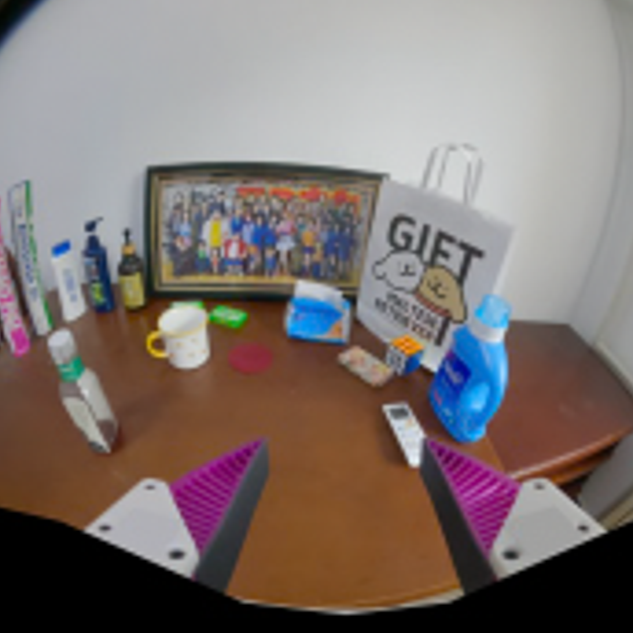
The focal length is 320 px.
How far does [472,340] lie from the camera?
17.52 inches

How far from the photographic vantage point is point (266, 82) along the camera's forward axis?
62.1 cm

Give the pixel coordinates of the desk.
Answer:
(303, 465)

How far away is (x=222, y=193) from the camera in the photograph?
0.715 metres

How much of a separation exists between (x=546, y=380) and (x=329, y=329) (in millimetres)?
634

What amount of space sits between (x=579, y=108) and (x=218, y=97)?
1.144 meters

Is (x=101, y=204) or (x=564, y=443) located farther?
(x=101, y=204)

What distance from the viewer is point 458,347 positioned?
1.566 feet

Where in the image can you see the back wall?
[303,60]

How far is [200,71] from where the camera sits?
575 mm

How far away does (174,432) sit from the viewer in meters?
0.450

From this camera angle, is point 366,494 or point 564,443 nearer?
point 366,494

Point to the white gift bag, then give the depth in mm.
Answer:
(436, 274), 575 mm

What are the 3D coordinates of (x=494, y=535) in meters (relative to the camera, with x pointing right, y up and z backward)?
(0.048, -0.062, -0.063)

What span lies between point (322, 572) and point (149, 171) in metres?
0.844

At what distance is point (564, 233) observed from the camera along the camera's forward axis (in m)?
0.869

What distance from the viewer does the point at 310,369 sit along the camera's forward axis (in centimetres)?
61.5

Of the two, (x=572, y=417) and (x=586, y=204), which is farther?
(x=586, y=204)

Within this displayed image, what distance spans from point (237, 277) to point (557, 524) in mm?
801

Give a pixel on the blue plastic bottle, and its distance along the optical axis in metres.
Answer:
(472, 369), 0.448 metres

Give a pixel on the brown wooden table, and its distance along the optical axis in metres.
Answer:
(303, 539), 0.332 metres

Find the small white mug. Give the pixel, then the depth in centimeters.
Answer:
(182, 336), 53.0 centimeters

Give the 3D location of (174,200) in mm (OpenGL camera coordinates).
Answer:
(-356, 285, -704)
